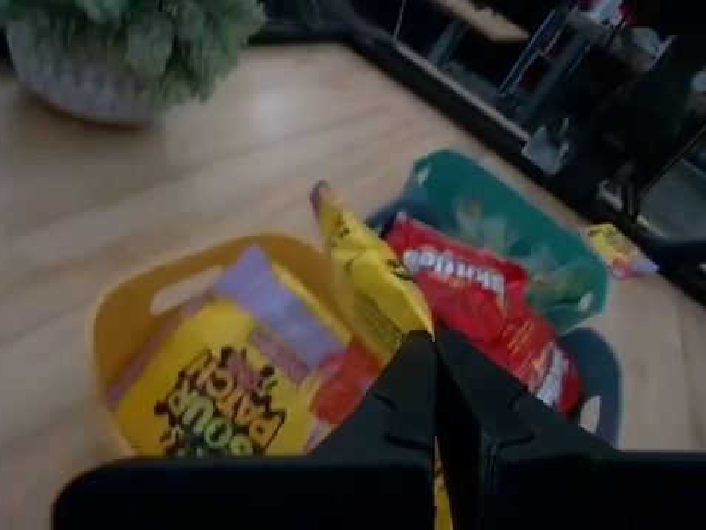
Is the surface at column 80, row 280 at a shallower depth than the surface at column 177, row 427? Format: JSON
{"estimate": false}
What distance is the surface at column 658, row 368 from the camera at, in millimetres? Format: JSON
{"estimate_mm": 397}
Could you check if the surface at column 519, row 87 is closer to the camera than 2000 mm? Format: JSON
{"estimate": false}
is the surface at column 499, row 368 behind the surface at column 183, row 39 depth-wise
Format: JSON
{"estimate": false}
Give me the depth of the surface at column 381, row 181. I need it in millimetres. Format: JSON
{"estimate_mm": 413}
what's the real distance the surface at column 519, row 87 to the surface at column 499, row 368
I need it in millimetres. Format: JSON
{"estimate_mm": 4169}
